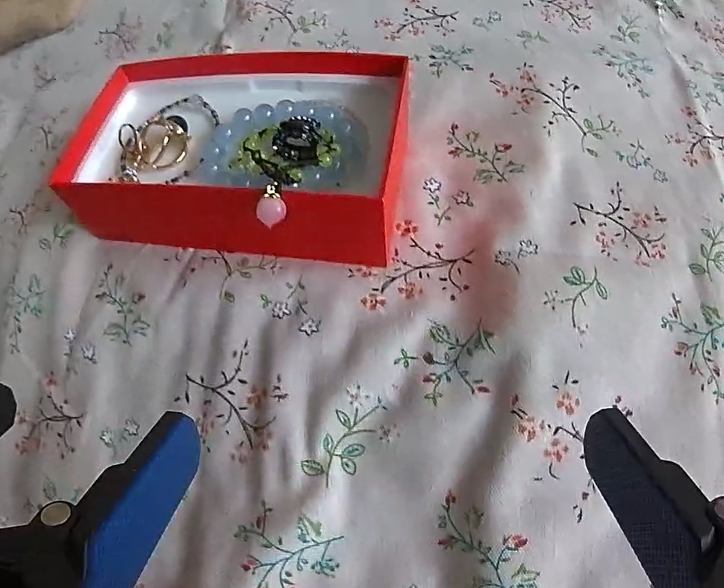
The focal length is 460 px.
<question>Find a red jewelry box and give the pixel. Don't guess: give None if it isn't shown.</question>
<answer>x=235, y=212</answer>
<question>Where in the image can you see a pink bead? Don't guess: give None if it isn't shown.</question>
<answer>x=272, y=209</answer>
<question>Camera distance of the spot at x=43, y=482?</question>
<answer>Roughly 183 mm.</answer>
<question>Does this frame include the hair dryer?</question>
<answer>No.</answer>
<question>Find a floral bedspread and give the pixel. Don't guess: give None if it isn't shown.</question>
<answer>x=617, y=174</answer>
